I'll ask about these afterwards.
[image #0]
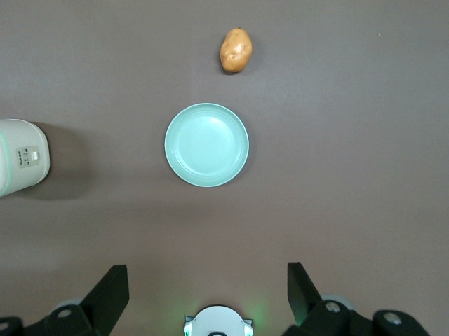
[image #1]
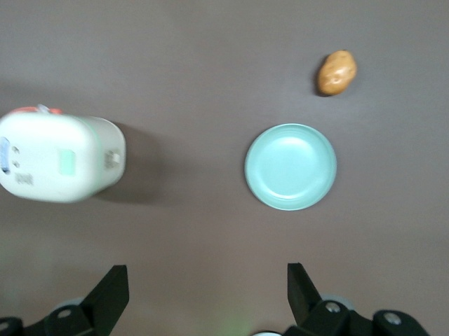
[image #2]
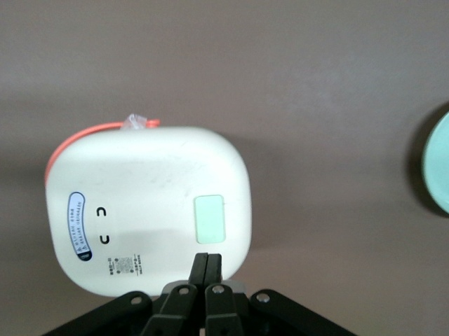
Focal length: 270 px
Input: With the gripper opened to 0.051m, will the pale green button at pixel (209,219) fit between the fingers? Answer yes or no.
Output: yes
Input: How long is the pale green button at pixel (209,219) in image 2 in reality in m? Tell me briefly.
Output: I'd put the pale green button at pixel (209,219) in image 2 at 0.041m.
